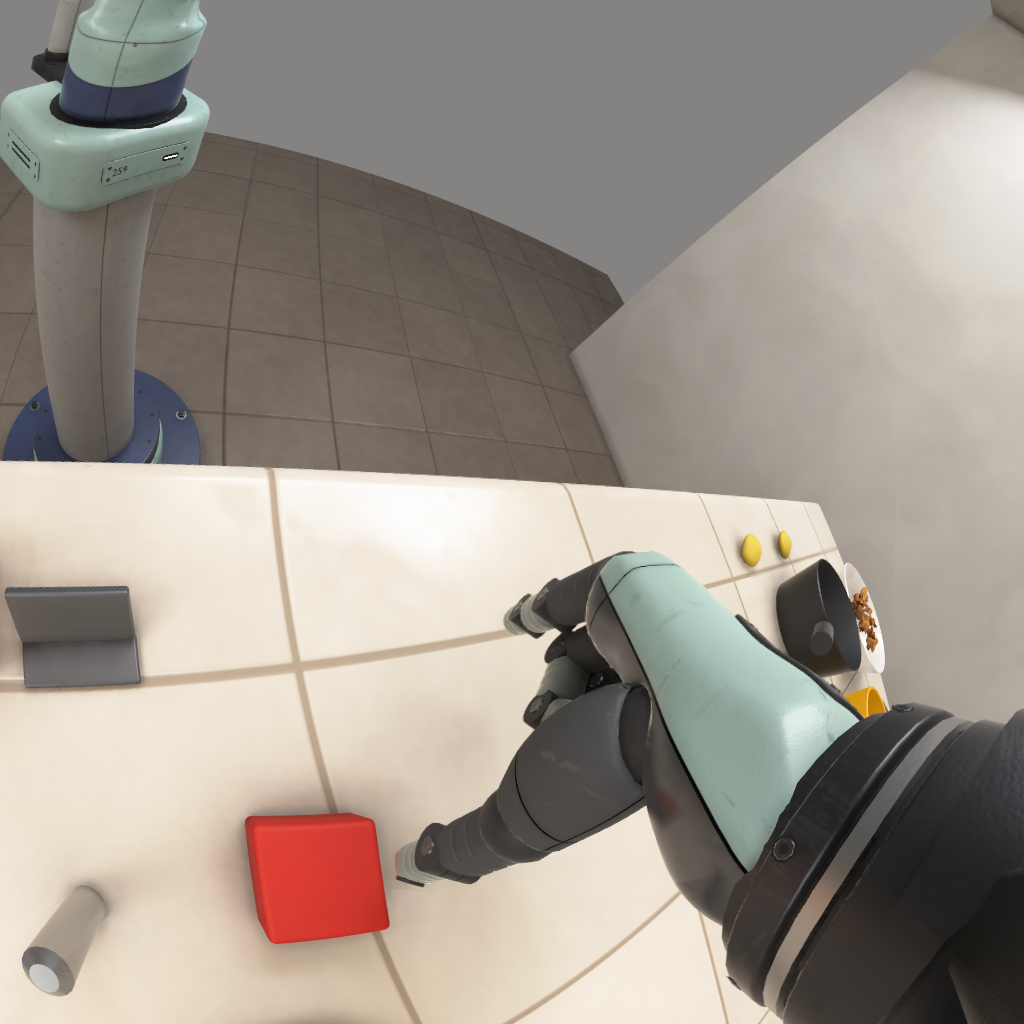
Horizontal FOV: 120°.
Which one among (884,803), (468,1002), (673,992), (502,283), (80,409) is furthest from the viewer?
(502,283)

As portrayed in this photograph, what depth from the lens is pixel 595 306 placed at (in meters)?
2.68

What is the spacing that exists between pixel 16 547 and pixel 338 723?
0.17 m

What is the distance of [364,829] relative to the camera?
156 mm

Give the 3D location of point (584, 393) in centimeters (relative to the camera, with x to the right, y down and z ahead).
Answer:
(32.0, -52.3, 209.9)

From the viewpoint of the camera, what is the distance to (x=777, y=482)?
1457 mm

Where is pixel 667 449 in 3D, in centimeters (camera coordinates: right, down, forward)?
(59.4, -23.9, 179.5)

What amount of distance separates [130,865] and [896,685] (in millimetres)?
1703

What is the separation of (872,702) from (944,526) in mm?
1056

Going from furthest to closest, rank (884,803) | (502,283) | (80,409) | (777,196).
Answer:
(502,283) → (777,196) → (80,409) → (884,803)

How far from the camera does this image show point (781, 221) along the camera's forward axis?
4.456ft

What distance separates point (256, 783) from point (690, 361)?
1.86 metres

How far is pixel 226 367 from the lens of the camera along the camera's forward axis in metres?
1.09

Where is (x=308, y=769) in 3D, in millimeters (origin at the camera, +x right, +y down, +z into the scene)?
(-89, 112, 180)

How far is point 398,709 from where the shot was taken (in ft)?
0.72

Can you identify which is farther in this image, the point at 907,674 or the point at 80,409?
the point at 907,674

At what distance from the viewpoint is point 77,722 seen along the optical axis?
0.415ft

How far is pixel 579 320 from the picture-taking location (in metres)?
2.44

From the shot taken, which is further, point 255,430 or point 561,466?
point 561,466

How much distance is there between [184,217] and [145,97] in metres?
1.33

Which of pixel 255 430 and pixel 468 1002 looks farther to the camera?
pixel 255 430

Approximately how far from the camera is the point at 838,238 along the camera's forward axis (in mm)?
1207

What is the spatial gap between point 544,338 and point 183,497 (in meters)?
2.09
